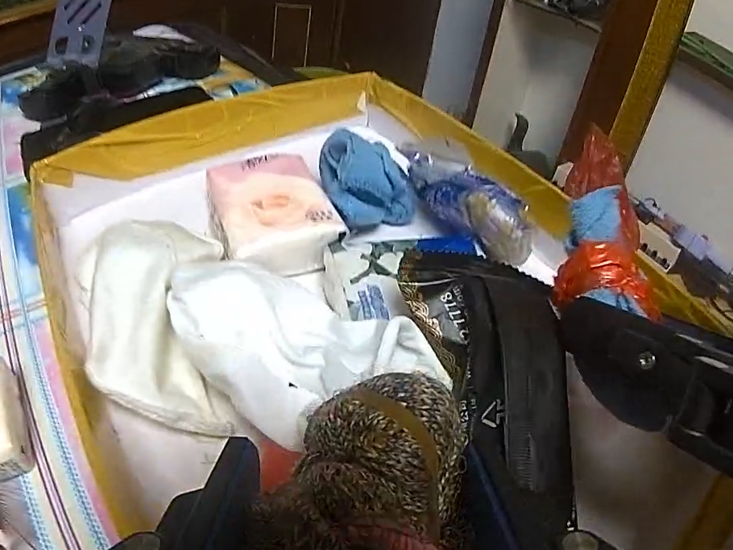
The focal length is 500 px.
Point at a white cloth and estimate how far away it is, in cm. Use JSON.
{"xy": [204, 345], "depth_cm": 16.1}
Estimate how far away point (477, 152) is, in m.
0.266
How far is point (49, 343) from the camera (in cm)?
19.5
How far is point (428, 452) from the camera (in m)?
0.106
